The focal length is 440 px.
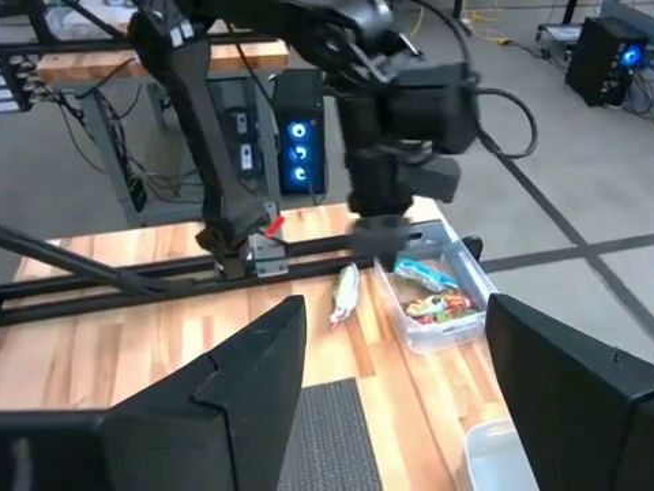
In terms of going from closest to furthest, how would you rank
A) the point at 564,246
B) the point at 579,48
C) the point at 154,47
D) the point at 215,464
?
the point at 215,464
the point at 154,47
the point at 564,246
the point at 579,48

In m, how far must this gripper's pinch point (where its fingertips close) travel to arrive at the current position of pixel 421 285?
0.648

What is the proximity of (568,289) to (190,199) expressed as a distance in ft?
5.584

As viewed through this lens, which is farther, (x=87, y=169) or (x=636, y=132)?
(x=636, y=132)

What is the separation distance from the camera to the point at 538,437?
8.1cm

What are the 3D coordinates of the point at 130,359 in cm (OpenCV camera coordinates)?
(-27.8, 16.2, 65.4)

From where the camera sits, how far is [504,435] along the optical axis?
510 millimetres

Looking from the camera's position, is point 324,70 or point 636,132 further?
point 636,132

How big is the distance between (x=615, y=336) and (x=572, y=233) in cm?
60.8

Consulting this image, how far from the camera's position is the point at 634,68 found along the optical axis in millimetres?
2920

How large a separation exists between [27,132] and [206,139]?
9.264ft

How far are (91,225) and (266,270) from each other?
1746mm

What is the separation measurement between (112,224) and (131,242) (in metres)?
1.500

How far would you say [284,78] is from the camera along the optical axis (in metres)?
2.185

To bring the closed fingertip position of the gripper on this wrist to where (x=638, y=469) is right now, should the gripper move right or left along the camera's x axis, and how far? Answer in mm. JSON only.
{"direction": "right", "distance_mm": 22}

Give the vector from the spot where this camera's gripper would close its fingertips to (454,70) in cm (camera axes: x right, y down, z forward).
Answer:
(8.5, -16.1, 24.4)

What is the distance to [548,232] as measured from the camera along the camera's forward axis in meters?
2.104

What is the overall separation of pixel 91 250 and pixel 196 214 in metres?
1.150

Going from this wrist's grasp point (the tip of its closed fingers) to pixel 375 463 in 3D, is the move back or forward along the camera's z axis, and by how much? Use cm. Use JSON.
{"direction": "forward", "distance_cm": 42.8}

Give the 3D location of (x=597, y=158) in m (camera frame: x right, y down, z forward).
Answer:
(1.670, -0.535, 2.586)

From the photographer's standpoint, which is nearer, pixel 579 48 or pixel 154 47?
pixel 154 47

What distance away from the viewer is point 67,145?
2712 mm

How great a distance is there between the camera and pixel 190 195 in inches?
80.26

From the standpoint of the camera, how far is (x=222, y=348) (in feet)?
0.255

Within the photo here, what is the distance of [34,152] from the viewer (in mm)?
2651

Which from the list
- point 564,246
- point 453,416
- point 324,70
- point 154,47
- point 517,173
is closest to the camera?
point 324,70

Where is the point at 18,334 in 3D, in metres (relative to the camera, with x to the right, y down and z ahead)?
(-0.454, 0.132, 0.690)
